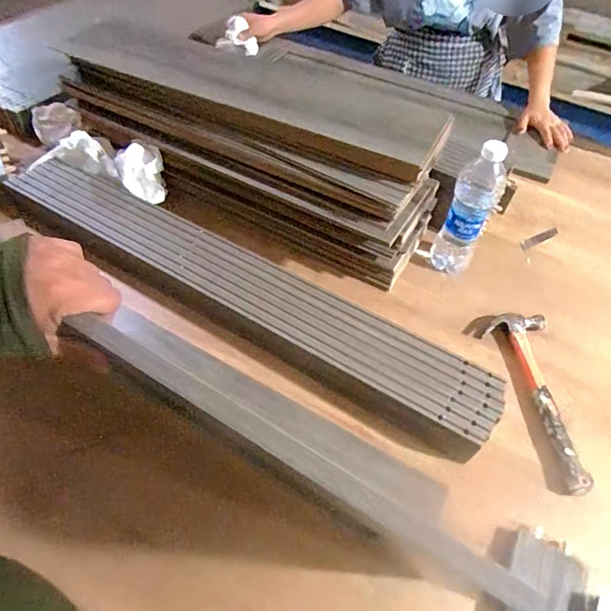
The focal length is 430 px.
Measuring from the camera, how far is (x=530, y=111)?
100.3 cm

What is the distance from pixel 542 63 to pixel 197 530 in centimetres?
120.5

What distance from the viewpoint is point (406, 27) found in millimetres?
1103

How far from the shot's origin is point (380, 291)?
0.71 metres

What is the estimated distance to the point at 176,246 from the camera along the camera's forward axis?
65.4 cm

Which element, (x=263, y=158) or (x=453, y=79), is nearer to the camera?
(x=263, y=158)

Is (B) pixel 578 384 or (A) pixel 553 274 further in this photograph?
(A) pixel 553 274

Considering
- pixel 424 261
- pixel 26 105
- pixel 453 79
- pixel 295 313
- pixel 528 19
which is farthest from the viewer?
pixel 453 79

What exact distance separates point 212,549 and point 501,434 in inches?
15.35

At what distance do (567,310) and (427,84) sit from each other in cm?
76.9

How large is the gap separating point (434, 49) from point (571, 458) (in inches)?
41.54

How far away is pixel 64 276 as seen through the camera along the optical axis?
296mm

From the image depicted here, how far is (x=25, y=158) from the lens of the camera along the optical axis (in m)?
0.85

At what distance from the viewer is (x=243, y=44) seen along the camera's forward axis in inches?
42.28

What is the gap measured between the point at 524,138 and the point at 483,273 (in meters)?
0.47

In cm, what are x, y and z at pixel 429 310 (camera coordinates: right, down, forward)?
(20.4, 0.7, 70.7)

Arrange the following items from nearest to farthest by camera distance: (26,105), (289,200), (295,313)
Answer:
(295,313)
(289,200)
(26,105)

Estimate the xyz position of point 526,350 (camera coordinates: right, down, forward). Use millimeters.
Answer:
(328, 67, 635)

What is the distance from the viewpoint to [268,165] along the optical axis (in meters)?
0.66

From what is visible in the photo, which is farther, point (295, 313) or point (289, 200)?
point (289, 200)

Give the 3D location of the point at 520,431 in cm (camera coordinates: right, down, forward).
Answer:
(29.0, 17.0, 57.7)

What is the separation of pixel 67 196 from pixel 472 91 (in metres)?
1.09

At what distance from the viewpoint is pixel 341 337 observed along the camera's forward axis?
57.4 cm
